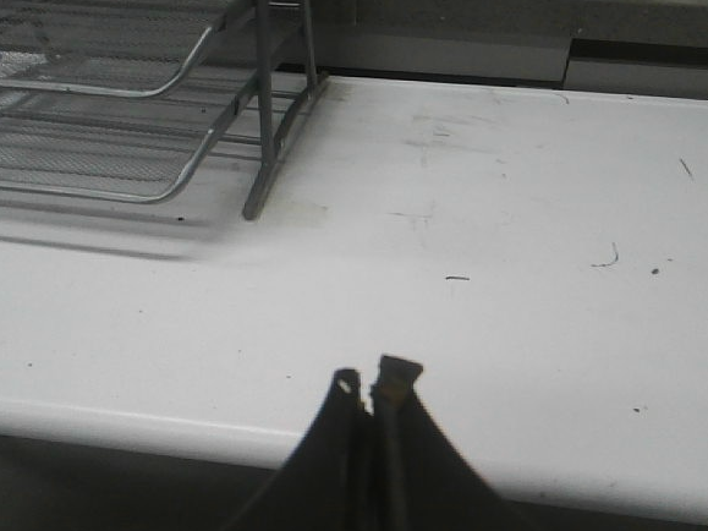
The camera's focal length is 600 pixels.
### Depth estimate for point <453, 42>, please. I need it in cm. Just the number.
62.6

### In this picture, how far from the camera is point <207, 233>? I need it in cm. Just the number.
41.9

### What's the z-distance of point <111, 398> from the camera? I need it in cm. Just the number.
30.3

